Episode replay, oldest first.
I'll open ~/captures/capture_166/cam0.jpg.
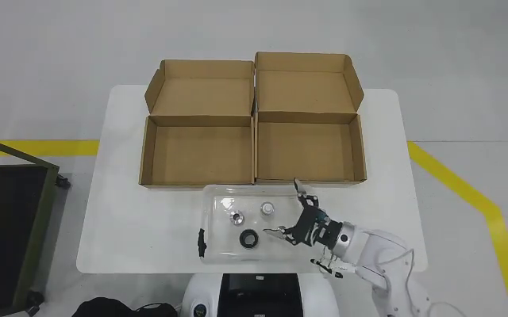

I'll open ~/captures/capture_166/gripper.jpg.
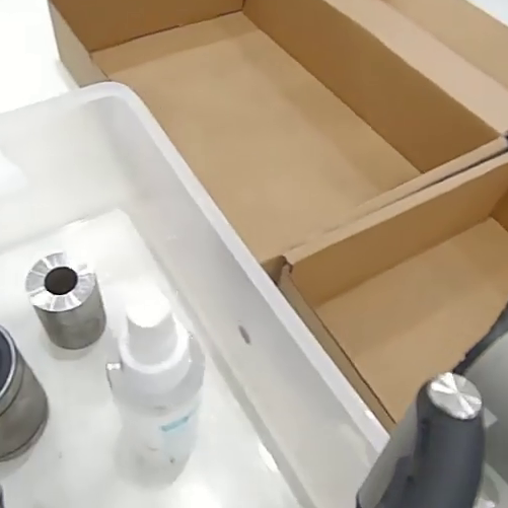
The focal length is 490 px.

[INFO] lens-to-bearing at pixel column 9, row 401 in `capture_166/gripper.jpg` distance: 21.7 cm
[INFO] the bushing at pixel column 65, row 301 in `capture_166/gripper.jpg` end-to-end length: 6.0 cm
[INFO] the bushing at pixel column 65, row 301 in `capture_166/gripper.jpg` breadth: 3.6 cm
